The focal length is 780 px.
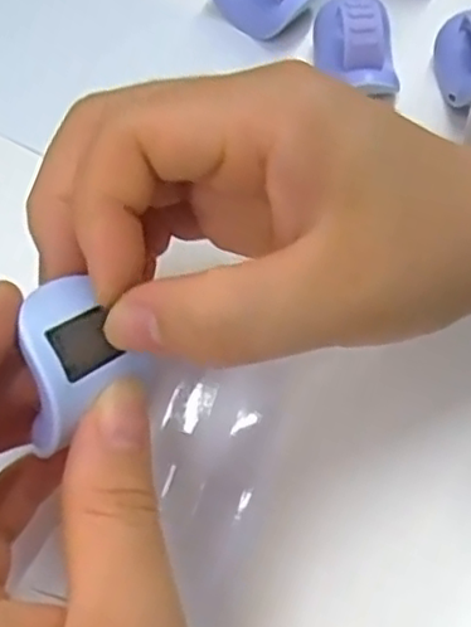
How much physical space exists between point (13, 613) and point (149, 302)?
6.7cm

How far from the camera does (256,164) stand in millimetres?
174

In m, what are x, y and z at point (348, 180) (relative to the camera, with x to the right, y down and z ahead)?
(0.025, -0.029, 0.167)

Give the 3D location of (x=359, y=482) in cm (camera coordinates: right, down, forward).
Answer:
(3.8, 5.2, 24.0)

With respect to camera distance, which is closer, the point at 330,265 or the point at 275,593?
the point at 330,265

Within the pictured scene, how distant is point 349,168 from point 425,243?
0.077ft

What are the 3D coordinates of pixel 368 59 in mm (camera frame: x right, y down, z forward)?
(48, -92, 275)

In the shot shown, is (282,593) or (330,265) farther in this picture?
(282,593)

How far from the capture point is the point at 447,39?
292 mm

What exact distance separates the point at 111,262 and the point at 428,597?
138 mm

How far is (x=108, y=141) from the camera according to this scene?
16.9 centimetres

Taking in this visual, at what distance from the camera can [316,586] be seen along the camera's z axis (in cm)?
23.3

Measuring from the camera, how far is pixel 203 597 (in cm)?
23.1

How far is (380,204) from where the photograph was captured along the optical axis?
0.545 feet

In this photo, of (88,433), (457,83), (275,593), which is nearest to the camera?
(88,433)

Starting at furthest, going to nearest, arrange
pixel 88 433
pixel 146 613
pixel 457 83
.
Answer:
pixel 457 83 → pixel 88 433 → pixel 146 613

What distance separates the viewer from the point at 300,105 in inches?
6.64

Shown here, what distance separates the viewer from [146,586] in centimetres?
16.1

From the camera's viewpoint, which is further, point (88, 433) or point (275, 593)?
point (275, 593)

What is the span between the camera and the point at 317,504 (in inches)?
9.42

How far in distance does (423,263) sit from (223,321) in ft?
0.154
